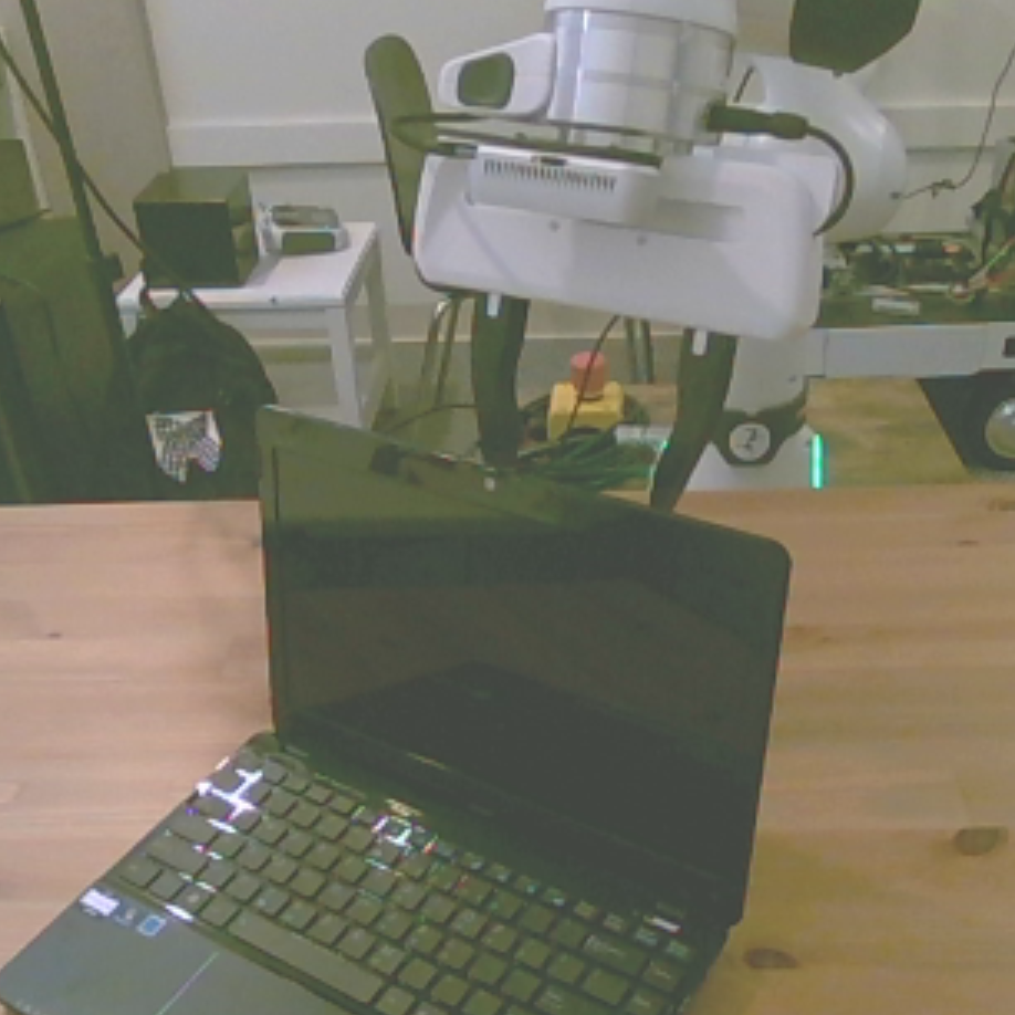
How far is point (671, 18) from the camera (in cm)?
54.7
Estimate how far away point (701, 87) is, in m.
0.558
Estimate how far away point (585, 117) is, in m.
0.557
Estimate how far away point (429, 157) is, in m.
0.618
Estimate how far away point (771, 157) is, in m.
0.563
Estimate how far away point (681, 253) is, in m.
0.576
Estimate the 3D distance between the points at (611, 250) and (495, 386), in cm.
9.2
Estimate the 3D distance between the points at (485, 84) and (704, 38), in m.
0.102
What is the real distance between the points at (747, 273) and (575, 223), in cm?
8.7
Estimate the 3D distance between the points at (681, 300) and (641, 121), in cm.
7.8
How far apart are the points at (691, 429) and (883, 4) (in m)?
0.218
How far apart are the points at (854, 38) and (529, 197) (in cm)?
17.3
